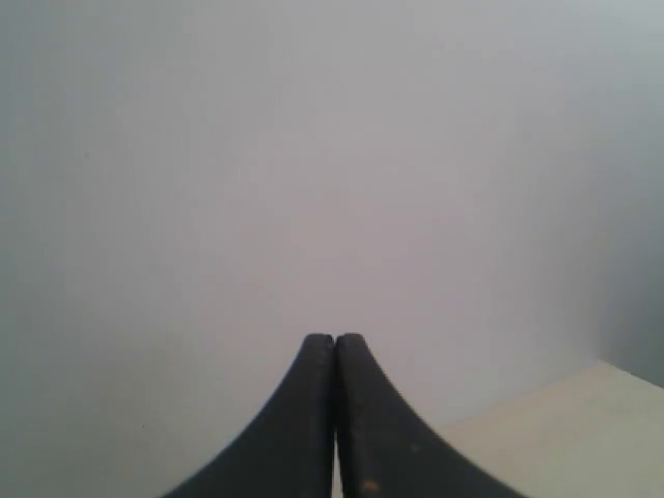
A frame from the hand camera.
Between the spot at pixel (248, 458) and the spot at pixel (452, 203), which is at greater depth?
the spot at pixel (452, 203)
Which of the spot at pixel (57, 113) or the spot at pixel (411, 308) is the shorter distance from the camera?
the spot at pixel (57, 113)
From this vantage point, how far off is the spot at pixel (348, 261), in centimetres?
67.1 cm
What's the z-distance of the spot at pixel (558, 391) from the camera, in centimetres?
71.3 cm
